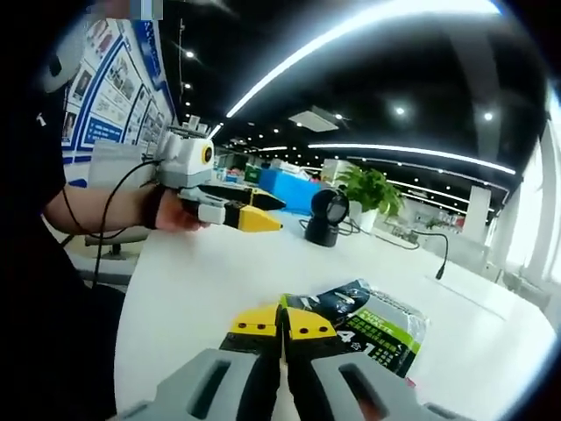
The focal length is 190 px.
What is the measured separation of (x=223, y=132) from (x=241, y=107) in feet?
6.127

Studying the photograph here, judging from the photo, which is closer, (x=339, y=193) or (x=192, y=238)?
(x=192, y=238)

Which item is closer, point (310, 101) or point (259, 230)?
point (259, 230)

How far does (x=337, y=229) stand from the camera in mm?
444

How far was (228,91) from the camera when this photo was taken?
3.537m

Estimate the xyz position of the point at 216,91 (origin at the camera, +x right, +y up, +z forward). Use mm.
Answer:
(-1829, 3090, 3554)

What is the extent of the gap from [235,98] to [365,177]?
4499 millimetres

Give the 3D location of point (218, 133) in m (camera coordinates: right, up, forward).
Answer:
(-2.521, 2.897, 5.670)

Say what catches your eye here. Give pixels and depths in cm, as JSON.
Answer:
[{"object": "potted plant", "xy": [372, 189], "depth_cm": 81.0}, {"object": "sheet goods", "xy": [372, 323], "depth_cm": 14.6}, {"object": "white bench", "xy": [209, 281], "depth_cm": 18.0}, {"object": "black scanner", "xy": [327, 216], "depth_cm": 41.5}]

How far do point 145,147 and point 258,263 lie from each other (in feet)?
14.155

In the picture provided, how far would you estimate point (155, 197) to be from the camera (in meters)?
0.208

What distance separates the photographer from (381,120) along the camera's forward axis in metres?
3.088

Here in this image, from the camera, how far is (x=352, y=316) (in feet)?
0.510

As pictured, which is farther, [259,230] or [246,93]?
[246,93]

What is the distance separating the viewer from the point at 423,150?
10.276 feet

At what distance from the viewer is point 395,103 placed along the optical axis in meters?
2.386

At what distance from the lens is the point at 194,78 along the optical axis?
297.6 cm

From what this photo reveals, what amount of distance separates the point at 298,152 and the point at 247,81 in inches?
116.35
